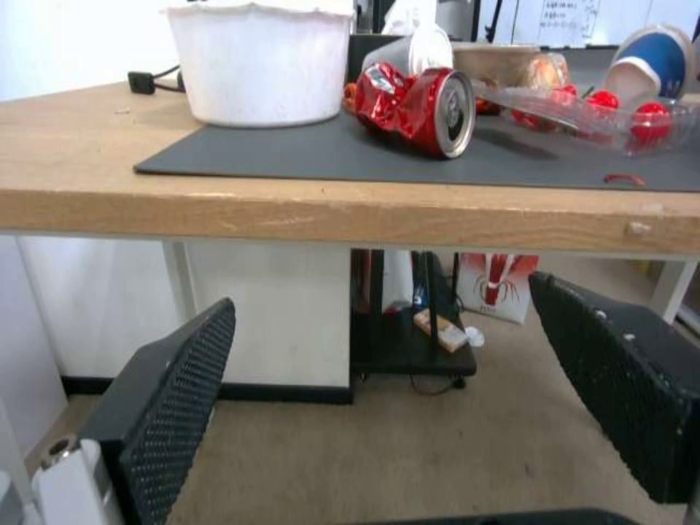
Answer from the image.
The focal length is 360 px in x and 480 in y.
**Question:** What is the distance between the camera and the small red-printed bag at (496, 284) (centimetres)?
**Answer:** Estimated at 144.9 centimetres.

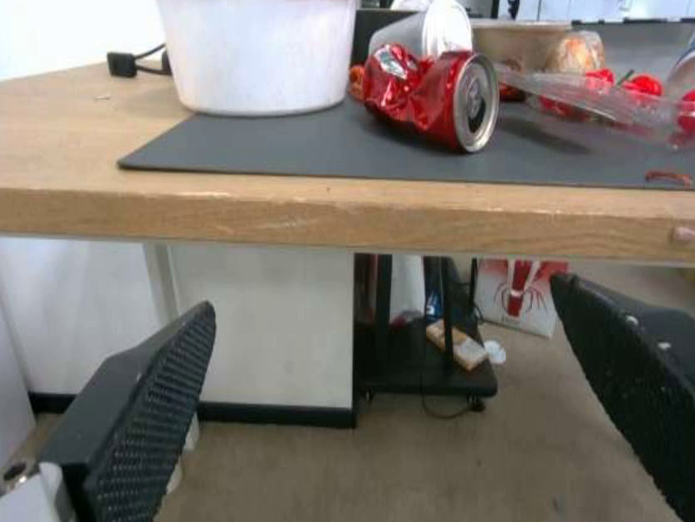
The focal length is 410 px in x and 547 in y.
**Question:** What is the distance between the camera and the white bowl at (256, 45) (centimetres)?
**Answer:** Estimated at 36.0 centimetres.

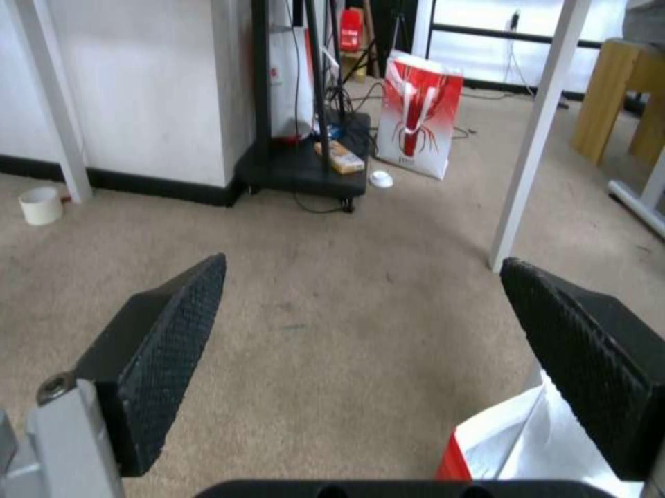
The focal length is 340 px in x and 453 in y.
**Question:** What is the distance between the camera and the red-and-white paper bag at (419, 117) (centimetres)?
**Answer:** Estimated at 127.2 centimetres.

